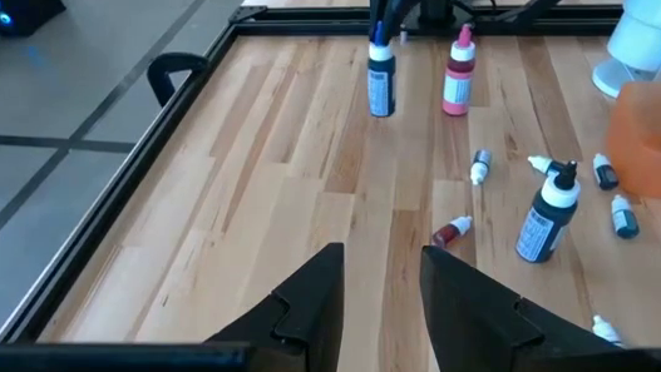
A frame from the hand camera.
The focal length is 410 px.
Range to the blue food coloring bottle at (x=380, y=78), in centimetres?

47.6 cm

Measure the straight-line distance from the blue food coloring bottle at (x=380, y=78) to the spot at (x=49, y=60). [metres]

2.819 m

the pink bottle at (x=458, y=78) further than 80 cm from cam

No

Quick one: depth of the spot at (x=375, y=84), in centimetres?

48.4 cm

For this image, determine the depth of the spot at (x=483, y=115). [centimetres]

53.4 cm

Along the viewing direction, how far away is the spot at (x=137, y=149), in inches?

21.3 in

